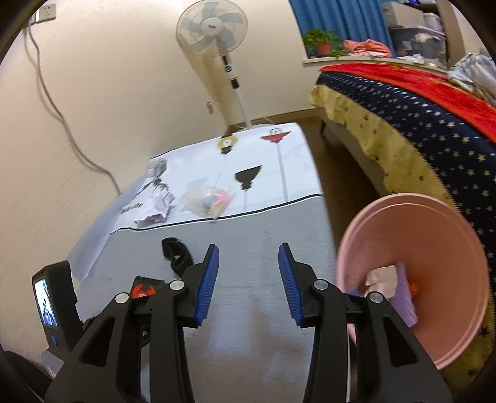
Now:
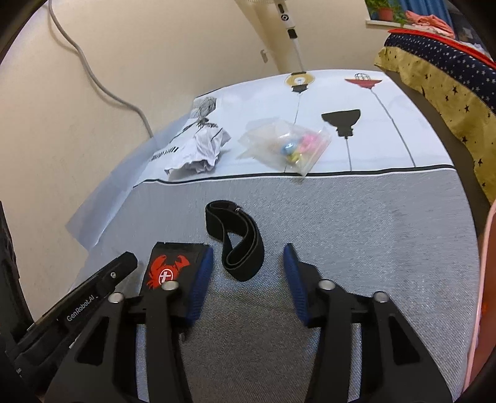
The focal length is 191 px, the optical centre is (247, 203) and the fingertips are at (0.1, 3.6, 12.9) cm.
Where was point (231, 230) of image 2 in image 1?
[176, 254]
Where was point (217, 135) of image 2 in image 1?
[166, 197]
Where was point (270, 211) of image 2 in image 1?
[196, 242]
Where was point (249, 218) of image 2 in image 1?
[184, 246]
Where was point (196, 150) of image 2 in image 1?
[153, 207]
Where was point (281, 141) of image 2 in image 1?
[203, 199]
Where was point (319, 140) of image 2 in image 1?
[226, 196]
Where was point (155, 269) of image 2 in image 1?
[135, 293]
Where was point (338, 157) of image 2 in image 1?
[239, 205]
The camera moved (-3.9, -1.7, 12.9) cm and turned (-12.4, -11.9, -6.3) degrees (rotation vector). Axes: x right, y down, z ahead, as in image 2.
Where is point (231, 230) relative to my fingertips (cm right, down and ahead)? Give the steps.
Match in image 1: (176, 254)
Lens distortion: too large to triangulate
Depth by eye ≈ 15.1 cm
Right of the camera = (x - centre x) × depth / focal length = (231 - 247) × 15.1 / 191 = -1.3 cm
Down from the camera = (y - centre y) × depth / focal length = (230 - 203) × 15.1 / 191 = 2.1 cm
From the fingertips = (right, down, depth) - fingertips = (-1.3, 2.1, 15.1) - (0.1, 3.6, 12.9) = (-1.4, -1.5, 2.2) cm
If I closed now, would that point be between the fingertips? no
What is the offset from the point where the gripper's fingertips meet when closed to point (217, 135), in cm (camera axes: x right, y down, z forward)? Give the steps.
Match in image 1: (166, 197)
Lens distortion: small
With the camera's turn undone = (166, 197) rotated by (12.4, 11.9, 6.3) degrees = (211, 150)
Disparity in y = 150 - 135 = 15 px
Pixels from centre = 150 - 203 = -53 px
Depth = (focal length × move down - pixels from centre × move ahead) / disparity = (191 × (-1.7) - (-53) × 12.9) / 15 = (-324.7 - (-683.7)) / 15 = 359 / 15 = 23.9 cm
Right of the camera ≈ -4.0 cm
Down from the camera ≈ -9.0 cm
From the fingertips = (right, down, depth) - fingertips = (-4.0, -9.0, 23.9) - (0.1, 3.6, 12.9) = (-4.1, -12.6, 11.0) cm
If I closed now, would that point be between the fingertips? no
